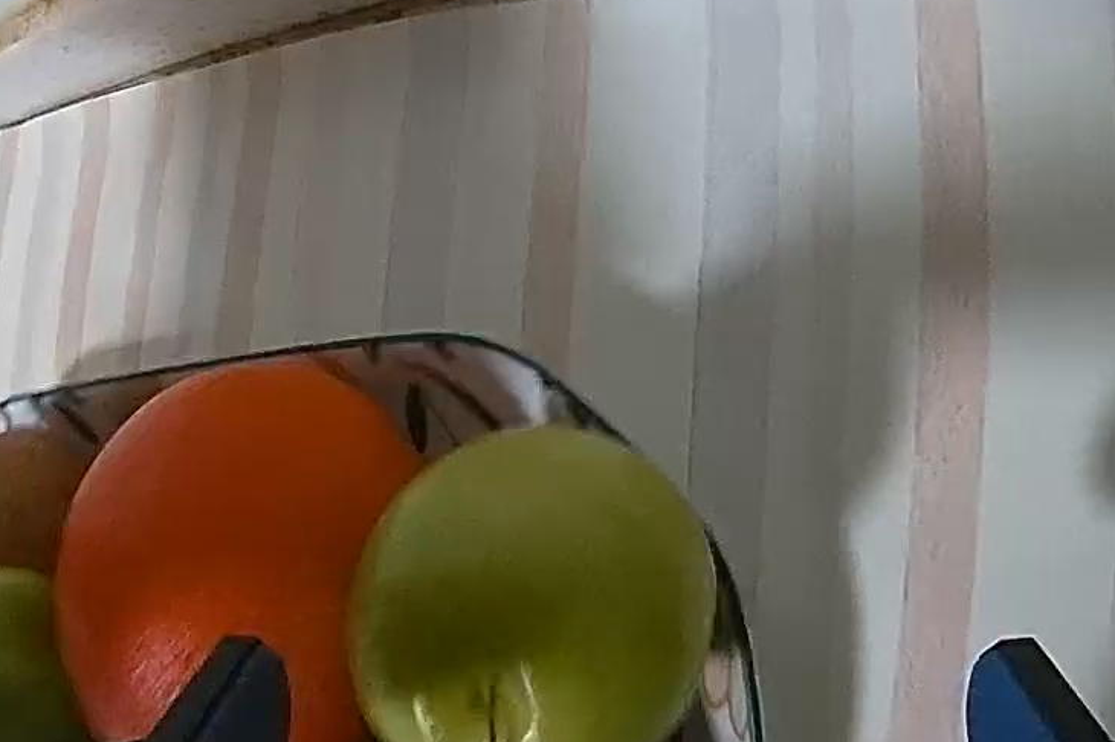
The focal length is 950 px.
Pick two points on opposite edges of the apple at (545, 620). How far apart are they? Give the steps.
True size ≈ 4.8 cm
Opposite edges: (356, 577), (703, 657)
Apparent size = √((703 − 356)² + (657 − 577)²) = 356 px
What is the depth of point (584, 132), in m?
0.201
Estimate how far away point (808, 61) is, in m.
0.183
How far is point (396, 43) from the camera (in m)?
0.223
